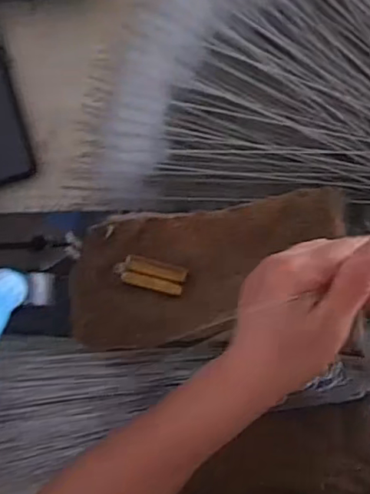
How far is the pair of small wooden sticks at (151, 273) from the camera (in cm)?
45.8
